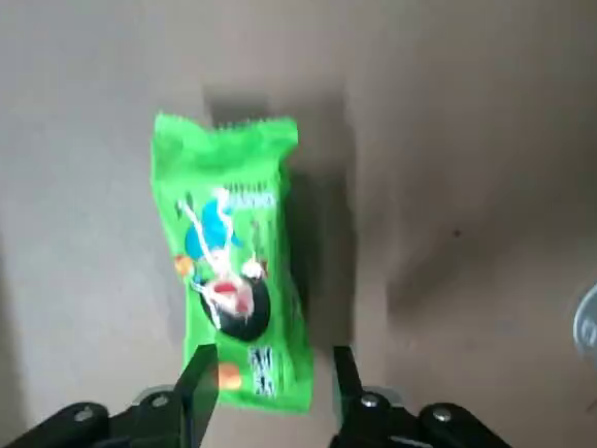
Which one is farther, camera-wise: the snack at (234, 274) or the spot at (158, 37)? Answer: spot at (158, 37)
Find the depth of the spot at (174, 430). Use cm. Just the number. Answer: 9.2
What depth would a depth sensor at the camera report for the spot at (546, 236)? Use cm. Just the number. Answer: 15.8
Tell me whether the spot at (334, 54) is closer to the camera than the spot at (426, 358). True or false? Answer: True.
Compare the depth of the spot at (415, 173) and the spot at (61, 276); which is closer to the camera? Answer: spot at (415, 173)
